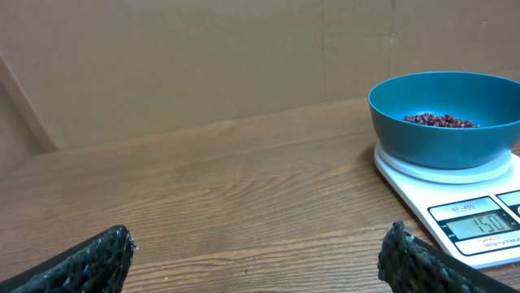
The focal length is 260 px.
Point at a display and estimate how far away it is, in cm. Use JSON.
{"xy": [484, 224], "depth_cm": 25.1}
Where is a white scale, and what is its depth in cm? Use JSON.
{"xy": [463, 200], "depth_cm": 27.3}
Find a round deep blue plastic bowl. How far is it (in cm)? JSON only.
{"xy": [477, 97], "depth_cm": 34.4}
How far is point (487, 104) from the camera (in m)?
0.33
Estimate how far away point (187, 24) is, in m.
0.52
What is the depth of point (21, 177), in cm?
53.3
